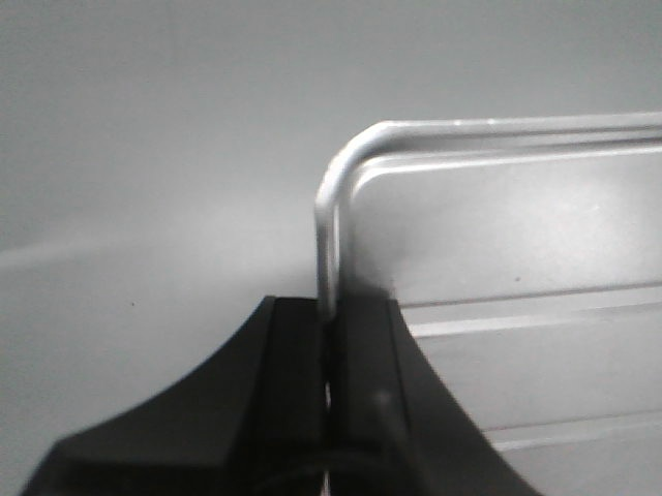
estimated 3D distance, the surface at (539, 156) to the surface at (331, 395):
82 millimeters.
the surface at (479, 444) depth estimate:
67 millimeters.
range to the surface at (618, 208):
133 millimeters.
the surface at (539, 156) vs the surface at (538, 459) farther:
The surface at (538, 459).
